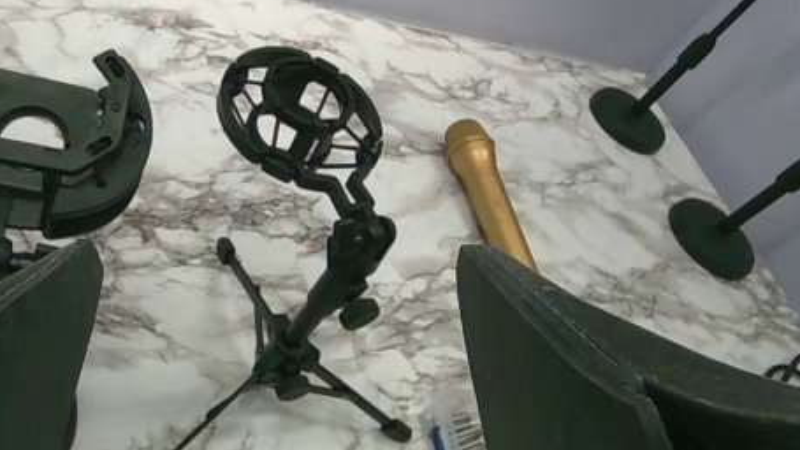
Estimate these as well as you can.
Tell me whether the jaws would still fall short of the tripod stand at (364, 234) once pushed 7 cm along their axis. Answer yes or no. yes
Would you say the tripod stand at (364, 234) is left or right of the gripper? Right, that's it.
